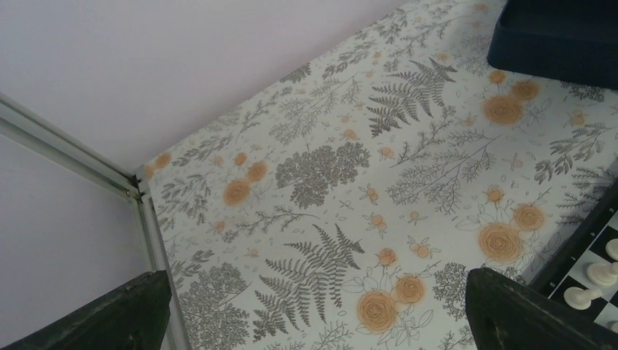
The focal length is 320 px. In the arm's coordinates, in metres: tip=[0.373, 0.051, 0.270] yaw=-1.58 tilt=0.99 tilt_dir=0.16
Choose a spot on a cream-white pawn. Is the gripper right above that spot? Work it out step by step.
Cream-white pawn: at (578, 297)
Spot straight below the gripper: (384, 337)
Gap right in the picture ≈ 0.168 m
Gap up in the picture ≈ 0.026 m
Picture right, in the arm's axes = (cos(yaw), sin(yaw)) = (cos(-1.58), sin(-1.58)) = (-0.009, -1.000)
Picture up, in the arm's axes = (-sin(yaw), cos(yaw)) = (1.000, -0.009)
Move = gap right × picture right + gap up × picture up = 0.168 × (-0.009, -1.000) + 0.026 × (1.000, -0.009) = (0.024, -0.168) m
New position = tip + move = (0.373, 0.051) + (0.024, -0.168) = (0.397, -0.117) m
Distance to move = √(0.024² + (-0.168)²) = 0.170 m
Lined up (within 0.02 m)? 0.170 ≥ 0.02, so no
